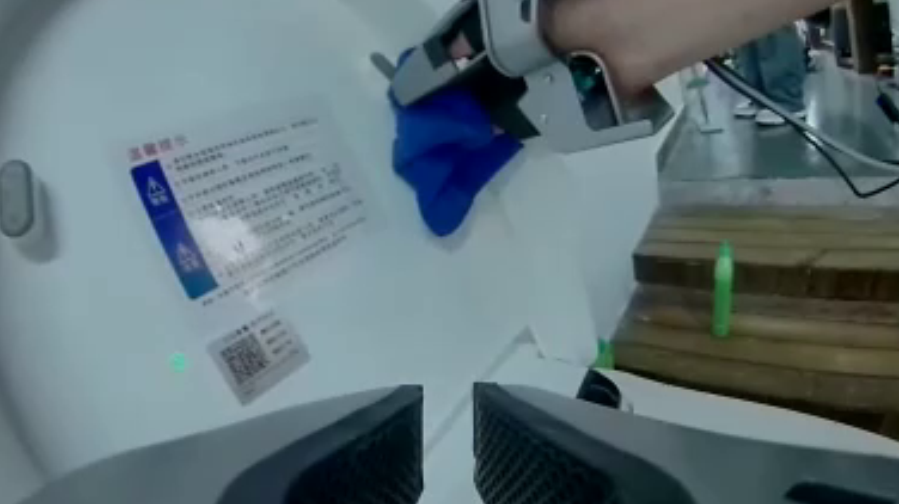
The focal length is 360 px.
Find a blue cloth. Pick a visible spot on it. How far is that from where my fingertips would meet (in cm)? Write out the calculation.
Where the fingertips would meet: pixel (477, 370), depth ≈ 11.0 cm
Blue cloth: pixel (448, 146), depth ≈ 26.2 cm
Ahead = object depth − fingertip depth = 26.2 − 11.0 = 15.2 cm
Right of the fingertips ≈ -1.1 cm
Down from the fingertips ≈ -9.6 cm
Distance = √(ahead² + right² + down²) = √(15.2² + (-1.1)² + (-9.6)²) = 18.0 cm
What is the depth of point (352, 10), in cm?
29.1
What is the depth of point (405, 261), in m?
0.276
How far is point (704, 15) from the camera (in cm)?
14.3
